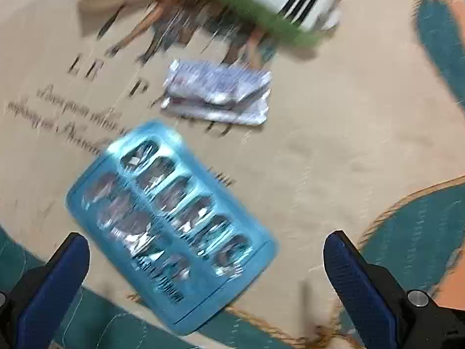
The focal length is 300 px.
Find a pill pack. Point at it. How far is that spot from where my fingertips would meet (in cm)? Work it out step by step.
Where the fingertips would meet: pixel (208, 239), depth ~ 12.9 cm
Pill pack: pixel (162, 218), depth ~ 14.3 cm
Ahead = object depth - fingertip depth = 14.3 - 12.9 = 1.4 cm
Right of the fingertips ~ -2.2 cm
Down from the fingertips ~ -0.6 cm
Distance = sqrt(ahead**2 + right**2 + down**2) = sqrt(1.4**2 + (-2.2)**2 + (-0.6)**2) = 2.7 cm
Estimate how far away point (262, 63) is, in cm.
17.5
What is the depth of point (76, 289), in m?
0.095
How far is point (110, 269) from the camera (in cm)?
14.1
